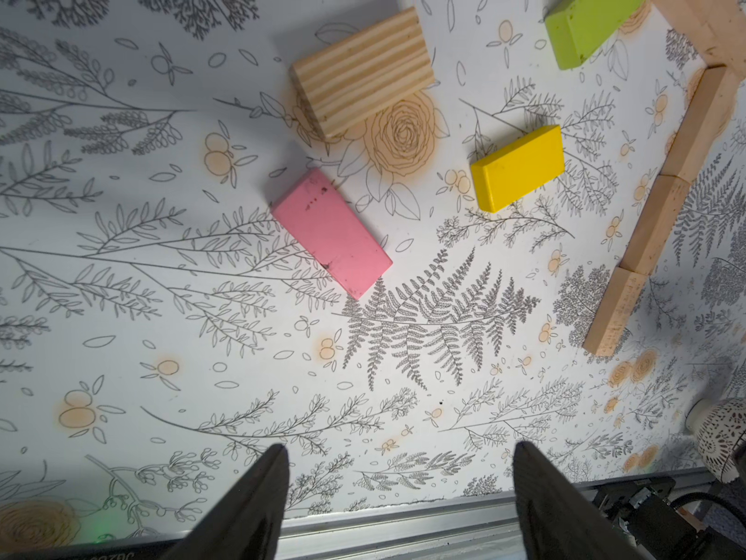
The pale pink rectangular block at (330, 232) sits 0.152 meters from the camera.
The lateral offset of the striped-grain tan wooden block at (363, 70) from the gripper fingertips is 0.014 meters to the left.
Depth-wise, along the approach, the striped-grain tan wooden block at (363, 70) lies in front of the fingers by 0.097 meters.
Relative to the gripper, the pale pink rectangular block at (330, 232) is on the left.
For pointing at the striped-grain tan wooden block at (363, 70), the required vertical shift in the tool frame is up.
